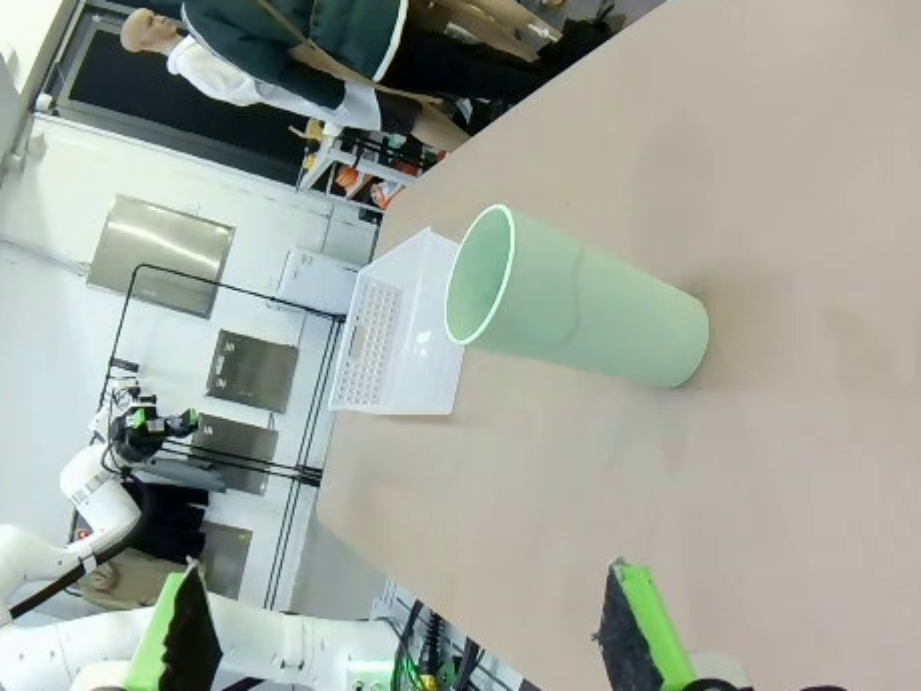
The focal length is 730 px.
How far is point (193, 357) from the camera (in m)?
4.104
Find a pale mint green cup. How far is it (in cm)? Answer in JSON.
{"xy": [539, 295], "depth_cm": 39.4}
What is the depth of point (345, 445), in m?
1.159
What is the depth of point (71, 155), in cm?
390.6
